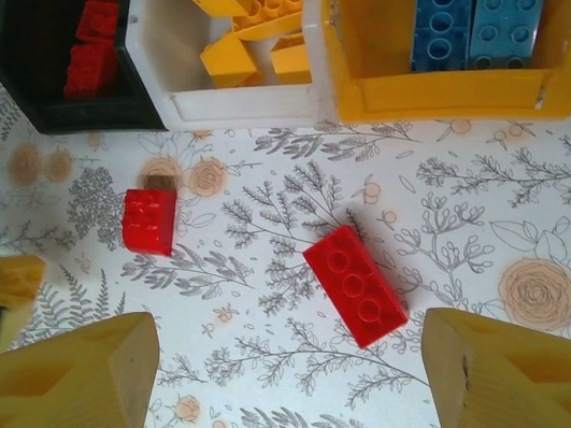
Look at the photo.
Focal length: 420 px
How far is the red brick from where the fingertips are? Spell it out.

Sixteen centimetres

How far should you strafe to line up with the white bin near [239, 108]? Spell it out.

Left by three centimetres

